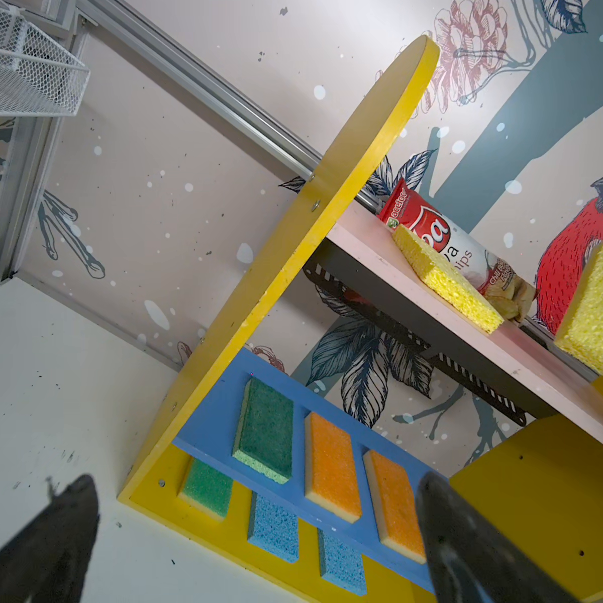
Say whether the arm needs to shift left or right to align with the green sponge at <265, 428>.
right
how far in front of the tool tip is the green sponge at <265, 428>, along the approach
Write numbers in words.
two hundred forty-three millimetres
